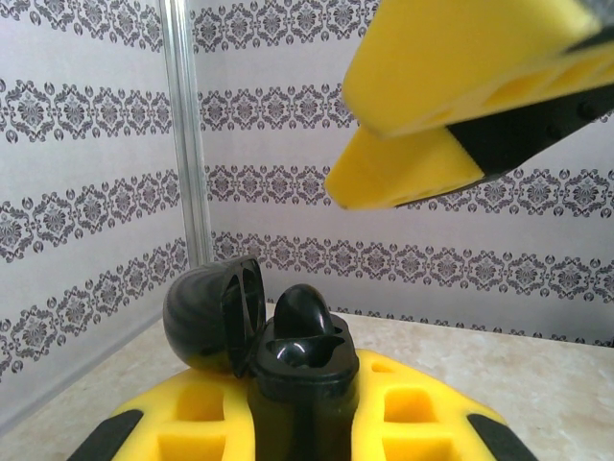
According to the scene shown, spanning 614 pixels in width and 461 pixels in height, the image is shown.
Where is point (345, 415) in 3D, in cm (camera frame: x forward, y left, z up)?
(6.7, -0.8, -3.2)

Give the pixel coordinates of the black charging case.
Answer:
[299, 364]

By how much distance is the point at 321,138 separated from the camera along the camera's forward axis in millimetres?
642

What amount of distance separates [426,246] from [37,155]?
57.6cm

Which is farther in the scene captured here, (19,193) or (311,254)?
(311,254)

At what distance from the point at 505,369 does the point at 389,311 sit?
0.755 feet

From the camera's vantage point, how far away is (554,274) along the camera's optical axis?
1.902 feet

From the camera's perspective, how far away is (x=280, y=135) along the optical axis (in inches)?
26.13

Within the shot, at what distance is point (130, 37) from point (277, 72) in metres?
0.23

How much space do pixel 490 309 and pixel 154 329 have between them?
1.814 feet

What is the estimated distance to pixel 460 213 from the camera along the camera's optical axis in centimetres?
60.2

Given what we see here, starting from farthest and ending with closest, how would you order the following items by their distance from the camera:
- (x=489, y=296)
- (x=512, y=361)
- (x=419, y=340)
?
(x=489, y=296)
(x=419, y=340)
(x=512, y=361)

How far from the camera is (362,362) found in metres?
0.08

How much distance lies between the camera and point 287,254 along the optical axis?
72.6cm

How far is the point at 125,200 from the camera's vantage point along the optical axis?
599mm

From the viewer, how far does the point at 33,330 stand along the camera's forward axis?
466mm

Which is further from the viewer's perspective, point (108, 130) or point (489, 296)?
point (489, 296)

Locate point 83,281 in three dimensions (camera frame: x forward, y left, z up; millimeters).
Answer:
(533, 308, -69)
